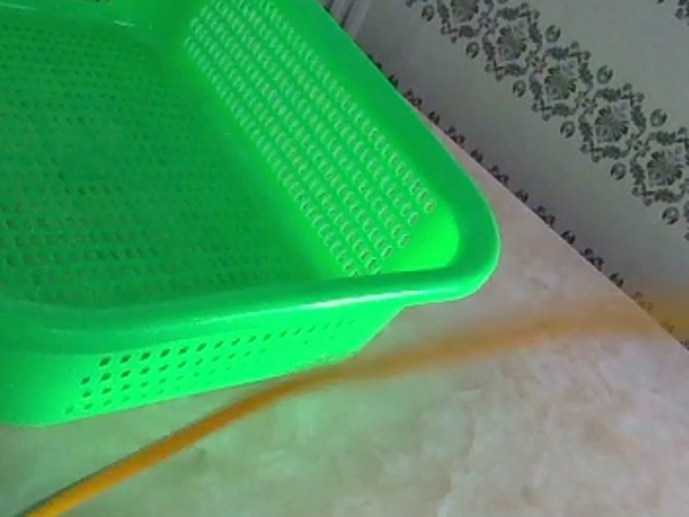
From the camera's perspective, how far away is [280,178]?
47.1 centimetres

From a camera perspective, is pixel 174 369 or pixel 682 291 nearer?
pixel 174 369

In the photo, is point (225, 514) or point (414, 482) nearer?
point (225, 514)

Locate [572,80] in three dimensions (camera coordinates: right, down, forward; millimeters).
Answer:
(198, -153, 657)

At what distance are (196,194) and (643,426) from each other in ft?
1.002

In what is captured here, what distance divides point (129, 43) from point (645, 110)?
397 millimetres

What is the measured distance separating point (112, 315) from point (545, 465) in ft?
0.853

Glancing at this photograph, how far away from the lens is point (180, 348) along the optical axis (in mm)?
287

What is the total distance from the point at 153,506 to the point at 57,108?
25.2 cm

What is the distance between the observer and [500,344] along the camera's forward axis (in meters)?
0.466

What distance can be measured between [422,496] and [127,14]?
0.381 meters

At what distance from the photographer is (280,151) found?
1.554 feet

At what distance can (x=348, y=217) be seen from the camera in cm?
43.1

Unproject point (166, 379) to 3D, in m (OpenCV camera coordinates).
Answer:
(-0.069, 0.048, 0.307)

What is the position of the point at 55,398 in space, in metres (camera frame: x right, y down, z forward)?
(-0.102, 0.051, 0.283)

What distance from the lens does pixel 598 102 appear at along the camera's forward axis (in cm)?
64.6

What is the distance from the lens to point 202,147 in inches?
19.03

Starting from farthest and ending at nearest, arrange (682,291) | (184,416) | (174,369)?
1. (682,291)
2. (184,416)
3. (174,369)

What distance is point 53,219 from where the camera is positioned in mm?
388

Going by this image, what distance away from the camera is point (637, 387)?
49.1 cm

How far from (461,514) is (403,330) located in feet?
0.388

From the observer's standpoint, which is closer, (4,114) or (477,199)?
(477,199)

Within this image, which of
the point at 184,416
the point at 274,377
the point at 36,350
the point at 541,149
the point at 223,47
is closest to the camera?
the point at 36,350
